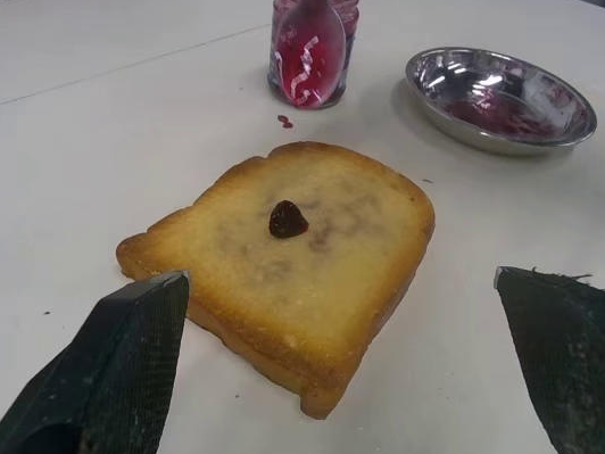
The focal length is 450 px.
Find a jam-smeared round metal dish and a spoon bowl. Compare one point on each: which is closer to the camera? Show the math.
Jam-smeared round metal dish: pixel (502, 98), depth: about 36.1 cm
Spoon bowl: pixel (315, 46), depth: about 28.4 cm
Comparison: 28.4 < 36.1
Closer: spoon bowl
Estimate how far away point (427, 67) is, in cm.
35.4
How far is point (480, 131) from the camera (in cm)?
28.9
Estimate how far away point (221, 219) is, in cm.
21.0
